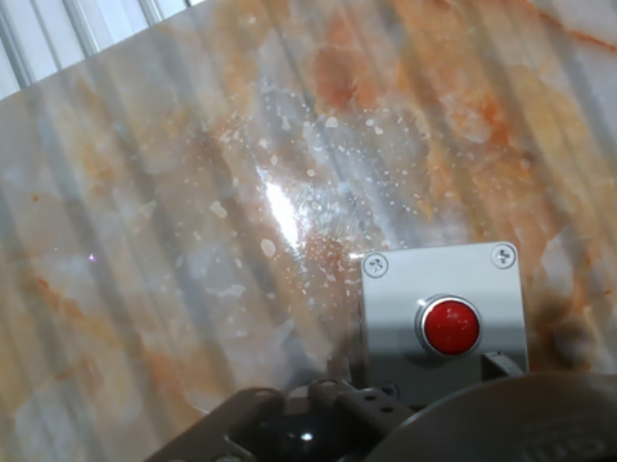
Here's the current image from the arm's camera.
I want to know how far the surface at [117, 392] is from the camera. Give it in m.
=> 0.359
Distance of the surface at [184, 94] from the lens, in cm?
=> 36.8
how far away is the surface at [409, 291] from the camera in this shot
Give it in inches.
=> 10.7
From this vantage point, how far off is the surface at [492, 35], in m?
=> 0.365
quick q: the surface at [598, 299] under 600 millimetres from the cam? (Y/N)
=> Y.
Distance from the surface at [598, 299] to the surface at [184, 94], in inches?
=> 11.3
